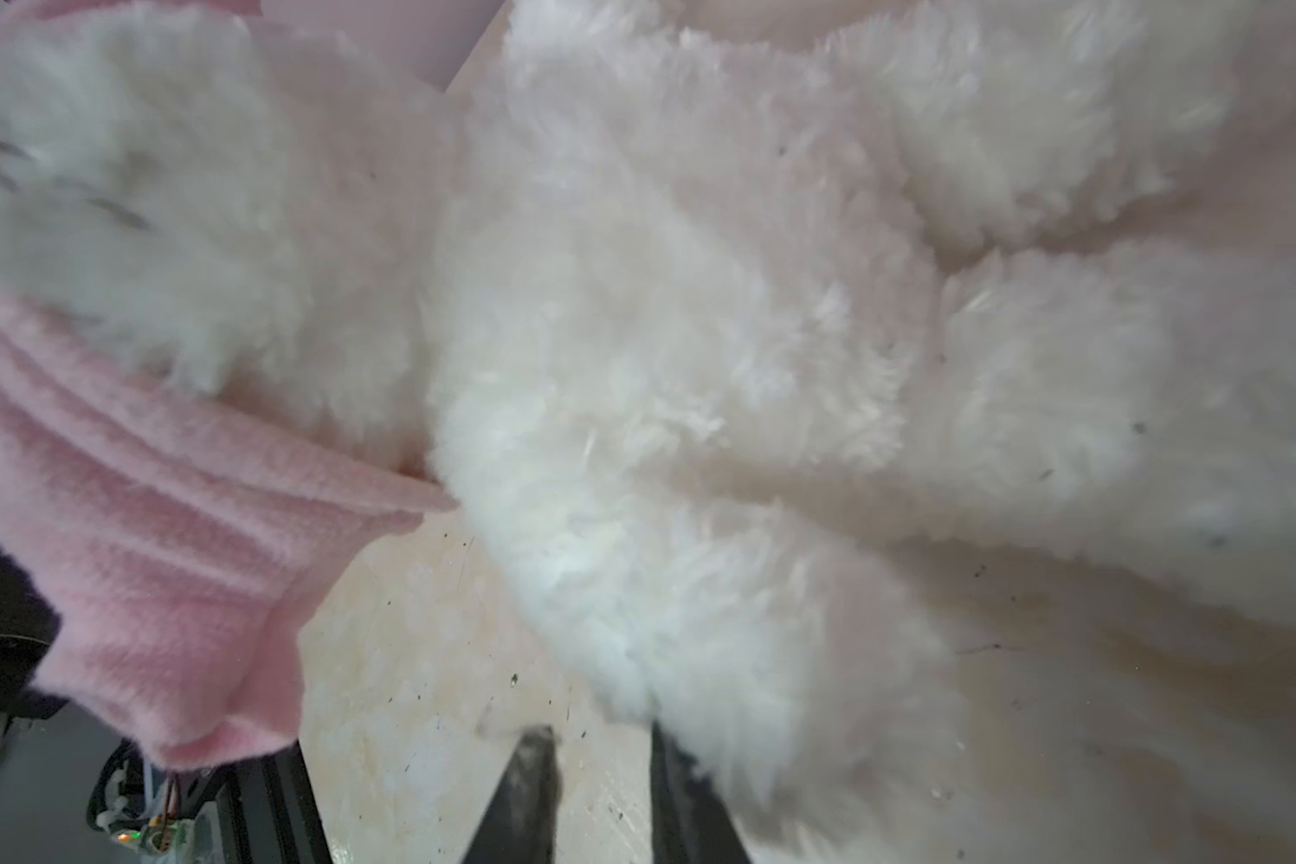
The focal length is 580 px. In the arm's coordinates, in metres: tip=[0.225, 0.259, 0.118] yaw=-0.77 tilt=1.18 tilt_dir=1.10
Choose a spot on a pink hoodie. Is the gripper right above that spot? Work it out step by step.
Pink hoodie: at (181, 522)
Spot straight below the gripper: (811, 795)
Error right in the image: about -0.049 m
Error up in the image: about 0.032 m
Image right, in the arm's axes = (cos(yaw), sin(yaw)) = (cos(-0.77), sin(-0.77)) = (0.718, -0.696)
Image up, in the arm's axes = (-sin(yaw), cos(yaw)) = (0.696, 0.718)
Move = error right * image right + error up * image up = -0.049 * (0.718, -0.696) + 0.032 * (0.696, 0.718) = (-0.013, 0.057) m
New position = tip + move = (0.225, 0.259) + (-0.013, 0.057) = (0.212, 0.316) m
Length of the move = sqrt((-0.013)^2 + 0.057^2) = 0.058 m
Lined up (within 0.02 m)? 0.058 >= 0.02, so no
